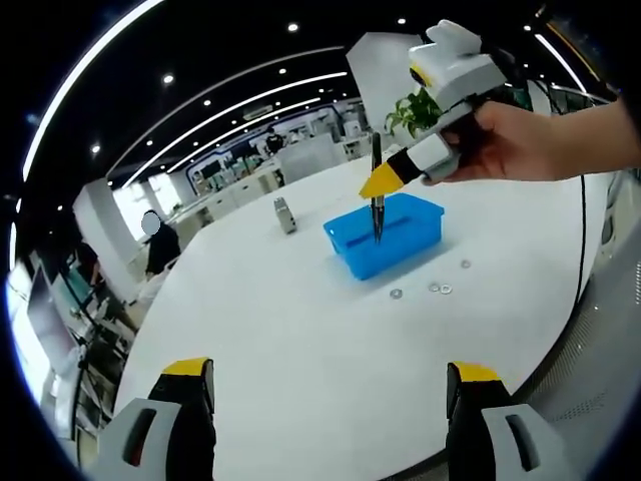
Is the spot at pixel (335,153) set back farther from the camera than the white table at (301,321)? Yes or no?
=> yes
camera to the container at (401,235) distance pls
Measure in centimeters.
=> 27.5 cm
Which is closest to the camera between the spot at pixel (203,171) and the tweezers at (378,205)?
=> the tweezers at (378,205)
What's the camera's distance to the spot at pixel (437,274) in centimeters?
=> 25.8 cm
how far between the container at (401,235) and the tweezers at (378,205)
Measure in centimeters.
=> 8.8 cm
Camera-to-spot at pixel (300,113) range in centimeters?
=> 417.0 cm
